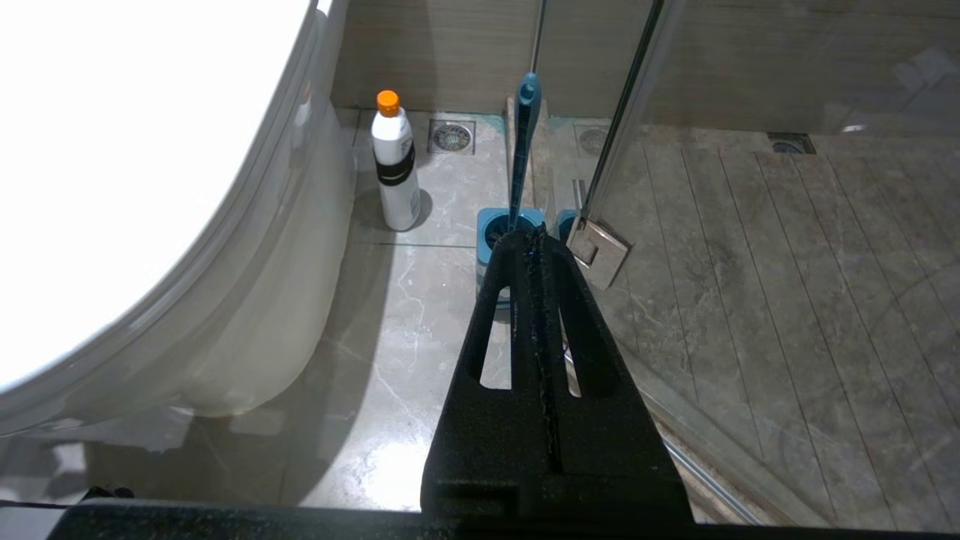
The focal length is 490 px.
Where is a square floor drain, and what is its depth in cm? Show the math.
Position in the image: (451, 132)
Endpoints: (428, 136), (474, 138)
Apparent size = sqrt((474 - 428)^2 + (138 - 136)^2) = 46 px
True size ≈ 8.7 cm
Depth = focal length * true size / apparent size = 490 * 8.7 / 46 = 92.7 cm
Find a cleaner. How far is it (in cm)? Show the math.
Position in the image: (394, 154)
Endpoints: (375, 162), (415, 157)
Apparent size = sqrt((415 - 375)^2 + (162 - 157)^2) = 40 px
True size ≈ 5.9 cm
Depth = focal length * true size / apparent size = 490 * 5.9 / 40 = 72.3 cm
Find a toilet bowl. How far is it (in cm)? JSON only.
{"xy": [175, 223], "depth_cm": 34.0}
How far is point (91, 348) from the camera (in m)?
0.303
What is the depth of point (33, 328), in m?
0.300
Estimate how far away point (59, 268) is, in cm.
32.4
